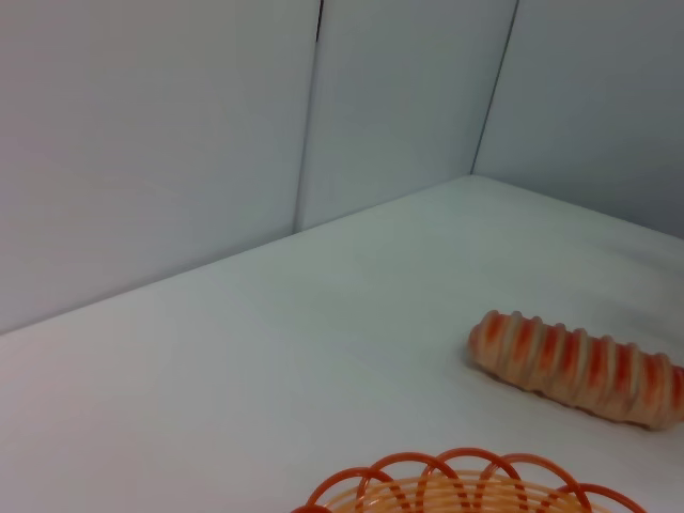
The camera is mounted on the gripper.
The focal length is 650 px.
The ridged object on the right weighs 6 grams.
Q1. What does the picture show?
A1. A white surface with white panels behind it, a ridged orange-and-tan sausage-shaped object on the right, and the looped rim of an orange woven basket at the bottom.

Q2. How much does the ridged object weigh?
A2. It weighs 6 grams.

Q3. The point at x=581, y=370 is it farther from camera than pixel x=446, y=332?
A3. no

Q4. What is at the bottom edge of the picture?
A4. It is the looped rim of an orange woven basket.

